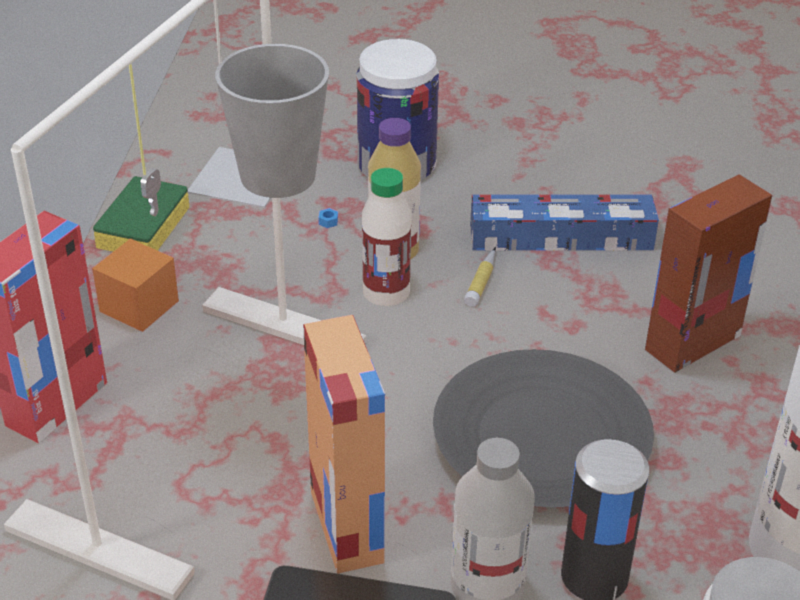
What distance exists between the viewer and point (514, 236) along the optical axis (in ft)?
4.55

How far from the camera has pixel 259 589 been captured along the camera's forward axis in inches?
42.17

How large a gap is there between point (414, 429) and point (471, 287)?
18.9 centimetres

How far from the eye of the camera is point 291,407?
4.018 ft

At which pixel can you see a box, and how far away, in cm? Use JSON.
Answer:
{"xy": [706, 271], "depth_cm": 119.8}

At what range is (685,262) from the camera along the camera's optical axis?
1190 millimetres

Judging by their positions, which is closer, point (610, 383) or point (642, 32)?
point (610, 383)

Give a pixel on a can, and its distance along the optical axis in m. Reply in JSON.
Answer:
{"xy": [603, 519], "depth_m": 0.997}

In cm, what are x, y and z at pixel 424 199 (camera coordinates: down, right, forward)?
(-10.7, 2.6, 146.6)

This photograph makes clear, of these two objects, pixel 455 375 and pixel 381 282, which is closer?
pixel 455 375

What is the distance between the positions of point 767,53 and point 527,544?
0.91 metres

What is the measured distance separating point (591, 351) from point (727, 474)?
0.18m

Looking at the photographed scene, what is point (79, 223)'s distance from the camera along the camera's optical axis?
2780 mm

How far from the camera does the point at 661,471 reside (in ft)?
3.84

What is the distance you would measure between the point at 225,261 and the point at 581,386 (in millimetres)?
387

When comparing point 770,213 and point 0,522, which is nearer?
point 0,522

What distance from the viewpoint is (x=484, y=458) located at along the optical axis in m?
0.98

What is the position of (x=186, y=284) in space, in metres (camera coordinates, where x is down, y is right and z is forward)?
(-0.015, -0.210, 1.354)

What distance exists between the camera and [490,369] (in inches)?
49.00
